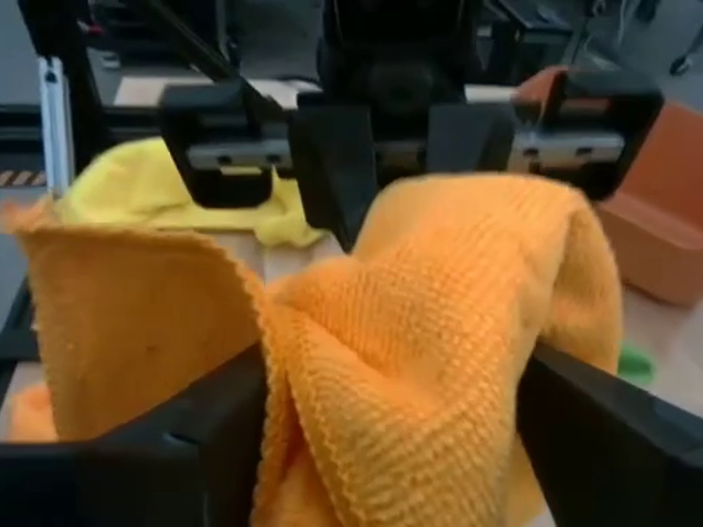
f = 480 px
| larger camera distance pixel (636,82) or pixel (75,30) | pixel (75,30) |
| pixel (277,308) z distance from camera (inches) | 3.3 |
| distance pixel (391,379) to pixel (277,308) (inches) | 1.0 |
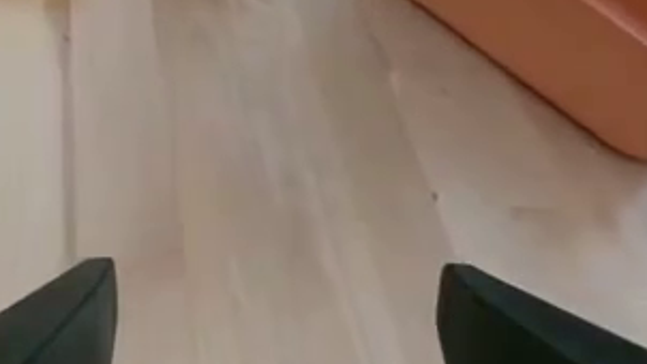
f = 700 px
| larger camera distance pixel (570,69) or pixel (367,230) | pixel (570,69) |
| pixel (365,56) z distance from camera (inches) | 16.9 |
| distance pixel (412,176) to pixel (570,69) (inches) | 5.1 |
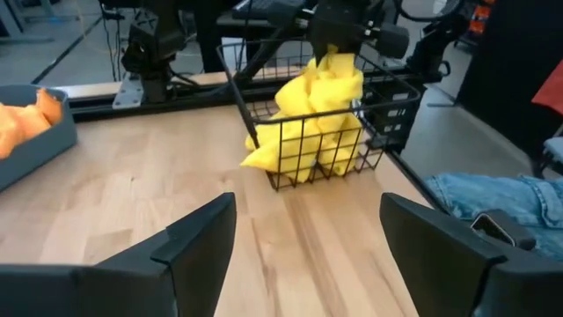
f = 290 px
| larger camera distance pixel (509,55) or pixel (464,96) | pixel (464,96) |
| pixel (273,104) z distance from camera (inches) | 23.3 |
| distance pixel (509,55) to pixel (227,27) (inches) | 76.7 |
